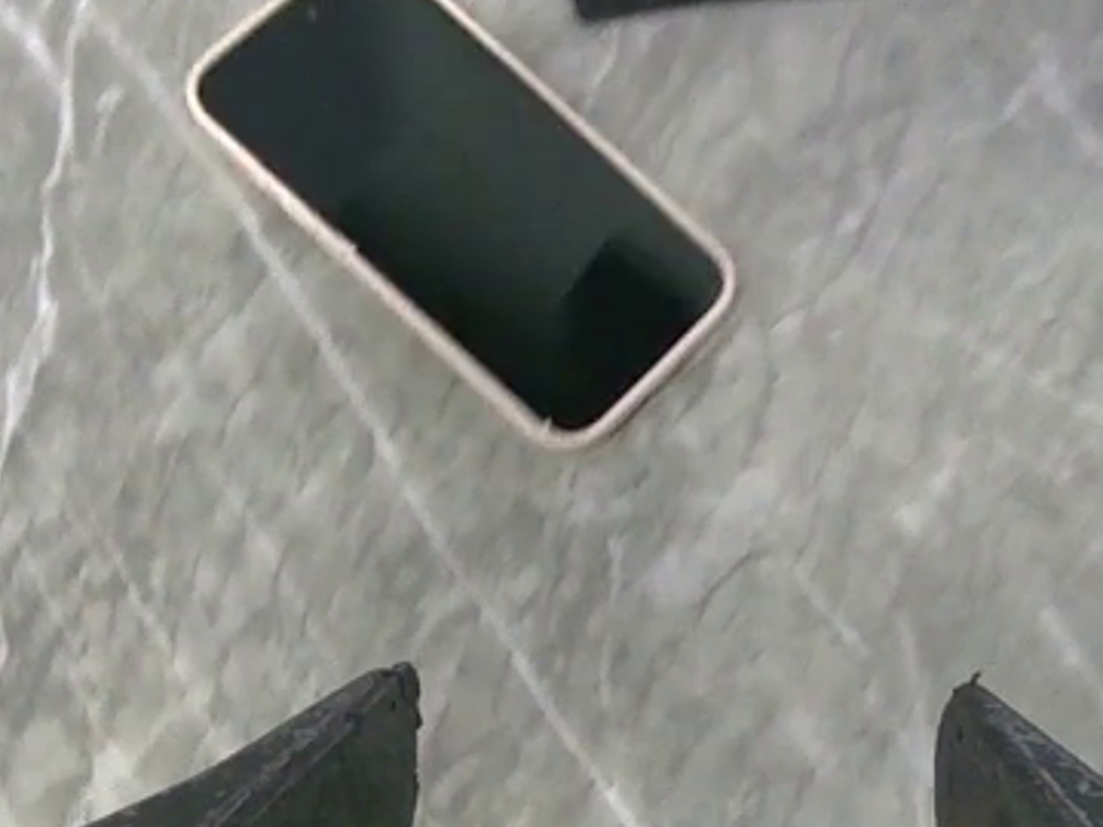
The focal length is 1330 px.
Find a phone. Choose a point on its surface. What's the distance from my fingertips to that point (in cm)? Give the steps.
Where the fingertips would meet: pixel (674, 706), depth ≈ 14.9 cm
Phone: pixel (375, 111), depth ≈ 37.8 cm
Forward = object depth − fingertip depth = 37.8 − 14.9 = 22.9 cm
Right of the fingertips ≈ -9.5 cm
Down from the fingertips ≈ -14.3 cm
Straight-line distance = √(forward² + right² + down²) = √(22.9² + (-9.5)² + (-14.3)²) = 28.6 cm
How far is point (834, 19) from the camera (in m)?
0.41
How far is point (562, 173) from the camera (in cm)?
37.8
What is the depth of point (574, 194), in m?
0.38
